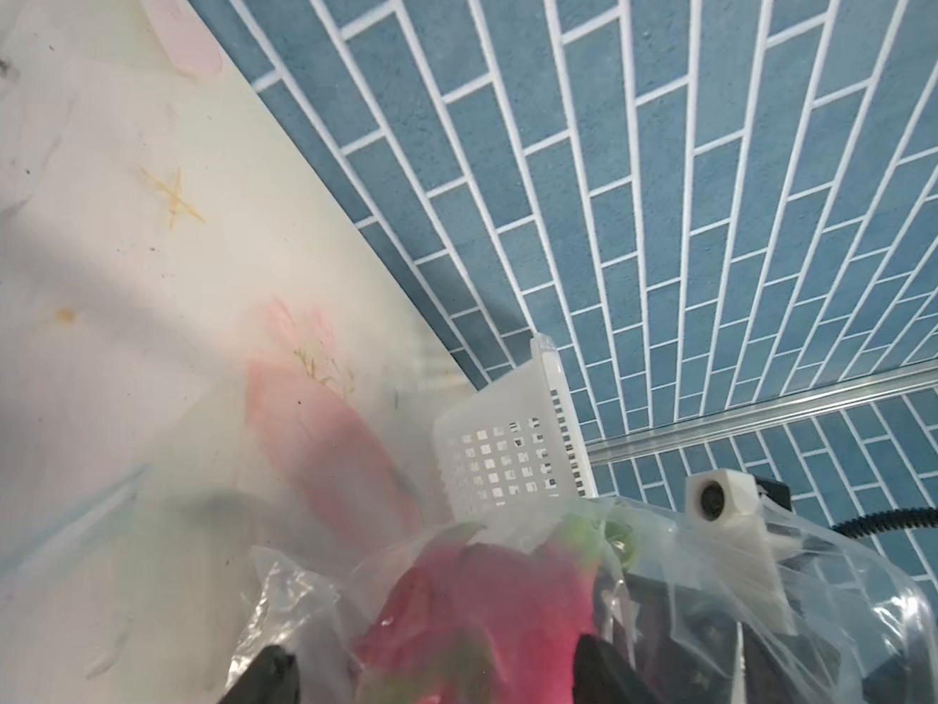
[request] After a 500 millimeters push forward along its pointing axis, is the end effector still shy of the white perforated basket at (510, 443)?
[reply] no
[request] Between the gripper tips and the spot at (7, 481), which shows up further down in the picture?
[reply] the gripper tips
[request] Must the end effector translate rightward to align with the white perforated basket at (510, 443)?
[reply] yes
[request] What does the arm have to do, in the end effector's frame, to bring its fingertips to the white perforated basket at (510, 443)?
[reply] right 54 millimeters, then down 109 millimeters, then forward 227 millimeters
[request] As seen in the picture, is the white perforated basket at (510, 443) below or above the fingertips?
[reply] above
